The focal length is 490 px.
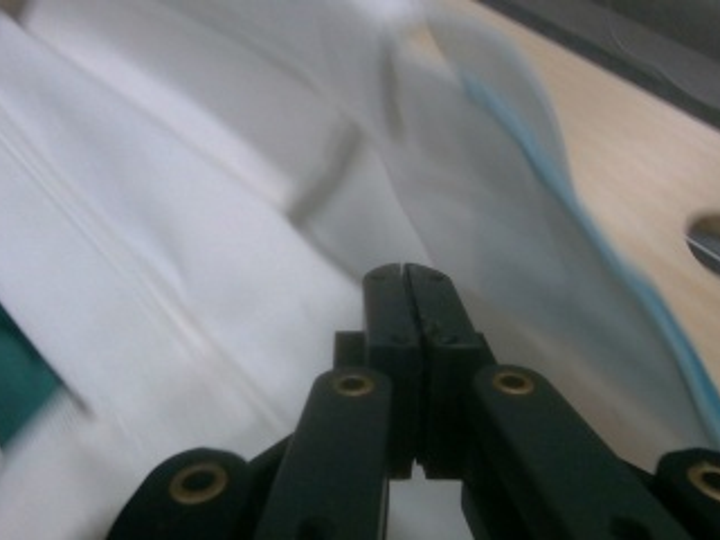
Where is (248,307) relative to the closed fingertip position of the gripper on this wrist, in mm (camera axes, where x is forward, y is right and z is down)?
(94, -55, 9)

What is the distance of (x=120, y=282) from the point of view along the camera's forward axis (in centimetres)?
21.7

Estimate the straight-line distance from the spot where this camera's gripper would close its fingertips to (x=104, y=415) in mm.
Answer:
144

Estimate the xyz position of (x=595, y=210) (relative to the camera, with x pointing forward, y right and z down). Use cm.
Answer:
(28.2, 13.5, -3.4)

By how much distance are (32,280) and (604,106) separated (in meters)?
0.349

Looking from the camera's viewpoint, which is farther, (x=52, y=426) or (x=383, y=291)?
(x=52, y=426)

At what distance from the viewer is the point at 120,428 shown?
0.188 meters

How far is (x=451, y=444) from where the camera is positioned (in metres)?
0.074

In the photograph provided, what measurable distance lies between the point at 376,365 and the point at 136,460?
0.150 metres

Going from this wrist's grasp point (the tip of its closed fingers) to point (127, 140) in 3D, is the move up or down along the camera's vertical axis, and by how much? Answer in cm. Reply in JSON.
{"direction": "up", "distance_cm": 6.9}

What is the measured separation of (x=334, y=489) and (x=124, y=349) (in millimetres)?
182

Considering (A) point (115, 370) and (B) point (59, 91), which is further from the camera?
(B) point (59, 91)

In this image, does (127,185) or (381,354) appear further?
(127,185)

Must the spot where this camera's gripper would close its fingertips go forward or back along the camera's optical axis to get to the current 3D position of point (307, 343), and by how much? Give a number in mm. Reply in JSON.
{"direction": "forward", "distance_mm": 87}

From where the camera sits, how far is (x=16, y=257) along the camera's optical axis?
22.4 centimetres

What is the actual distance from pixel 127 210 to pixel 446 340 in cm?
19.7

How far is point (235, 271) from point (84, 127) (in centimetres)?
11.5

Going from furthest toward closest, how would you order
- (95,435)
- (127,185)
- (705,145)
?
(705,145)
(127,185)
(95,435)

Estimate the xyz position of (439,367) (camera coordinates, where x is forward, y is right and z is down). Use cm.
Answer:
(7.4, 1.2, 1.5)

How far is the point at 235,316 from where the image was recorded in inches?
8.11

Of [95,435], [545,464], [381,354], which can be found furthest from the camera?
[95,435]

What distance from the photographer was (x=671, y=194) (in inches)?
11.34

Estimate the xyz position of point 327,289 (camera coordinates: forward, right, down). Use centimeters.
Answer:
(20.4, -1.4, 0.8)

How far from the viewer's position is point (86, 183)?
236 mm

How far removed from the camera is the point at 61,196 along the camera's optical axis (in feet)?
0.778

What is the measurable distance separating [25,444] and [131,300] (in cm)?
6.8

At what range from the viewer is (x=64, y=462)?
7.35 inches
